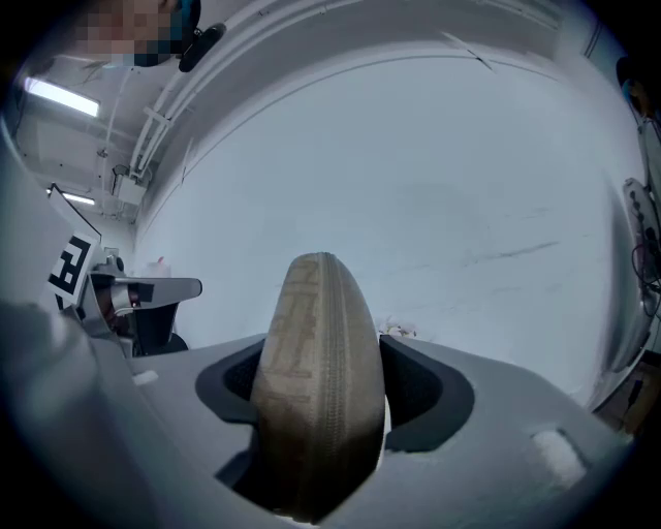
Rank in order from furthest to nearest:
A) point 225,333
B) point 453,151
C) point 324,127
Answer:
point 225,333 → point 324,127 → point 453,151

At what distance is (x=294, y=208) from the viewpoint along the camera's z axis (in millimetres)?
541

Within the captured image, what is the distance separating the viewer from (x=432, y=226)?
376 millimetres

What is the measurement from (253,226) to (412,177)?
616 millimetres

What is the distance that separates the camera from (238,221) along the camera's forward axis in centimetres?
65.3

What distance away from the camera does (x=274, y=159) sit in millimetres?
604

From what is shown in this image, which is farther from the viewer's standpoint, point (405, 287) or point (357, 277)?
point (357, 277)

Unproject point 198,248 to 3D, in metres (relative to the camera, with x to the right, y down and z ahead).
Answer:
(-0.806, -0.072, 0.783)

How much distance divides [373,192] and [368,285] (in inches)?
10.95

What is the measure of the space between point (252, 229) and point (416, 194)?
620mm

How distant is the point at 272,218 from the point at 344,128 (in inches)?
17.72

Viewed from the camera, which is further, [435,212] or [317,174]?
[317,174]

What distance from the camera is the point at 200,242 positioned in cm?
77.7

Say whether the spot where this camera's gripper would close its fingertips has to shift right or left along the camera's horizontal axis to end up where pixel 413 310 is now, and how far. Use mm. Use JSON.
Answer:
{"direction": "right", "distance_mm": 229}

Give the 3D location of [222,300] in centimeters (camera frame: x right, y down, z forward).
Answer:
(-53.1, 19.6, 66.3)

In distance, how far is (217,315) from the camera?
677 mm

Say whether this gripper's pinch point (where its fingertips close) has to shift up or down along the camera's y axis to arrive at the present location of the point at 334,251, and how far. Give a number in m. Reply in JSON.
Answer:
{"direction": "up", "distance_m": 0.080}

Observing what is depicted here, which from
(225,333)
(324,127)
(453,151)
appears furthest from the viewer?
(225,333)

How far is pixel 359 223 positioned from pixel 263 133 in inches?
29.23

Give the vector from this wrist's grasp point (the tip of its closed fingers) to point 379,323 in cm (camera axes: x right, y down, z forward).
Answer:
(13.8, 11.9, 28.6)

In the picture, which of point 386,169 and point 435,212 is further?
point 386,169

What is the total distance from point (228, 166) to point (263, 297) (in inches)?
30.99

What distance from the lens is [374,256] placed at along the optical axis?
0.430 metres

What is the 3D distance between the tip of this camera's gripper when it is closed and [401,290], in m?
0.352

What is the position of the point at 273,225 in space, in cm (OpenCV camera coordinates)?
(-22.2, -13.3, 57.2)

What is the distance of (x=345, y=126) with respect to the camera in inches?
19.29

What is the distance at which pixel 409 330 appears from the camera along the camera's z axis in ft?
1.078
